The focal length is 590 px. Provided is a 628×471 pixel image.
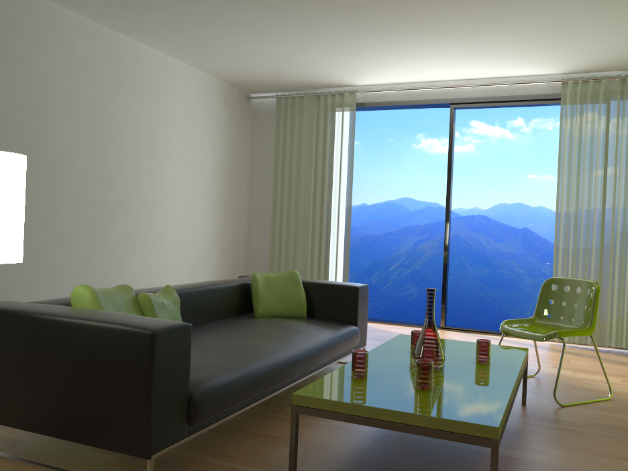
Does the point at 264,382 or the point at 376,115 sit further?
the point at 376,115

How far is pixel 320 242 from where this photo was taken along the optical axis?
22.5 feet

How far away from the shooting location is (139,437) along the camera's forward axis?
2194 mm

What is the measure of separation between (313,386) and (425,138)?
1060 centimetres

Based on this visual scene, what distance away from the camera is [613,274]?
5657 mm

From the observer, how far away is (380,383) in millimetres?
2640

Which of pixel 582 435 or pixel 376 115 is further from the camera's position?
pixel 376 115

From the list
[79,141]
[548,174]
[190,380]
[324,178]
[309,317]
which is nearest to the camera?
[190,380]

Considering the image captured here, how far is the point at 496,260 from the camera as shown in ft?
39.8

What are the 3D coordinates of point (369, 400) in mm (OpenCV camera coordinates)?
(219, 656, 2360)

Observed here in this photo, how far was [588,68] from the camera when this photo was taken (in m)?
5.58

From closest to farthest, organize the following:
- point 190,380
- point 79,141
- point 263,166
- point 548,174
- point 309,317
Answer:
point 190,380, point 309,317, point 79,141, point 263,166, point 548,174

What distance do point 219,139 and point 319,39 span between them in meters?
2.02

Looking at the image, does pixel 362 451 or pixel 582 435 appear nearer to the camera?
pixel 362 451

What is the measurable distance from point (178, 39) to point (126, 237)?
1808mm

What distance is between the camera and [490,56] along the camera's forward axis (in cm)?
534

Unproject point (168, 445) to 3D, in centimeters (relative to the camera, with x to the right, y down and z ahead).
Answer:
(-56, 81, 229)

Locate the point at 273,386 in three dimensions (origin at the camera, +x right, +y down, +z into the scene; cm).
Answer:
(-21, 77, 301)

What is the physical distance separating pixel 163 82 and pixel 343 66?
1.76 m

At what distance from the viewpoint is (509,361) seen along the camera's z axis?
3216 mm

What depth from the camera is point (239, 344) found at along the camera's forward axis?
10.7 feet

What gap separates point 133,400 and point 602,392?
3.21 meters

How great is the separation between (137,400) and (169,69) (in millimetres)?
4282
